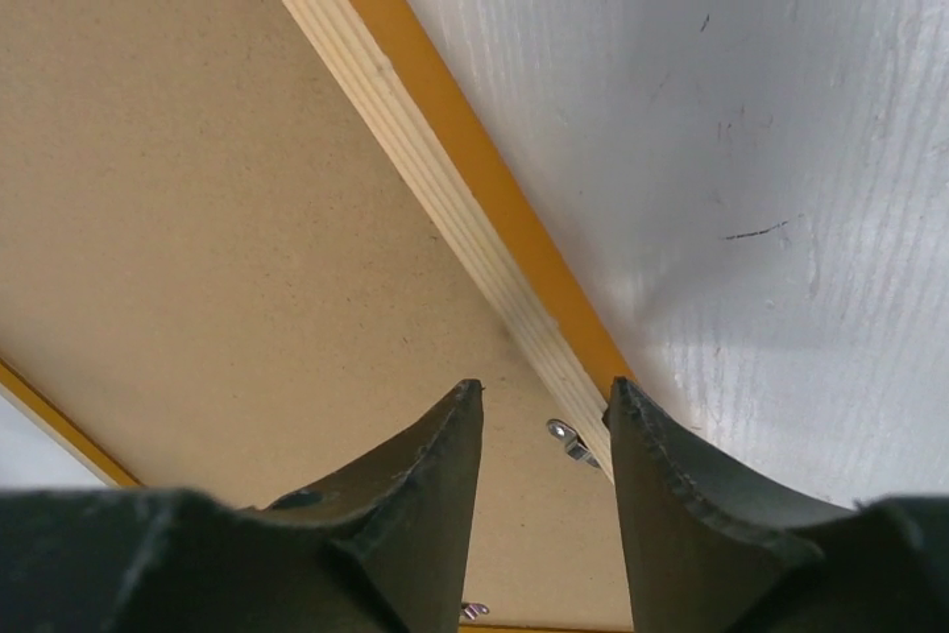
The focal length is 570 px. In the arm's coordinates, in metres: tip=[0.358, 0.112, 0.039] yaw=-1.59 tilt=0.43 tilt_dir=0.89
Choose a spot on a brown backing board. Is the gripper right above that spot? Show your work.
Brown backing board: at (190, 238)
Where the gripper would land: (549, 370)
Gap right in the picture ≈ -0.133 m
Gap up in the picture ≈ 0.011 m
Picture right, in the arm's axes = (cos(yaw), sin(yaw)) = (cos(-1.59), sin(-1.59)) = (-0.019, -1.000)
Picture up, in the arm's axes = (-sin(yaw), cos(yaw)) = (1.000, -0.019)
Move = gap right × picture right + gap up × picture up = -0.133 × (-0.019, -1.000) + 0.011 × (1.000, -0.019) = (0.014, 0.133) m
New position = tip + move = (0.358, 0.112) + (0.014, 0.133) = (0.372, 0.245) m
Length of the move = √(0.014² + 0.133²) = 0.134 m
Lined up (within 0.02 m)? 0.134 ≥ 0.02, so no
